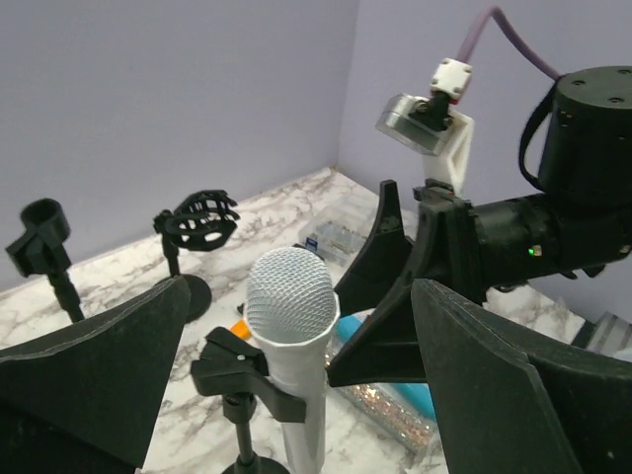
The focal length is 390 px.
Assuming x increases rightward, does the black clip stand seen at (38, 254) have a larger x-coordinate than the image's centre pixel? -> No.
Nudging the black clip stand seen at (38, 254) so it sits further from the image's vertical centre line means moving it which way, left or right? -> Left.
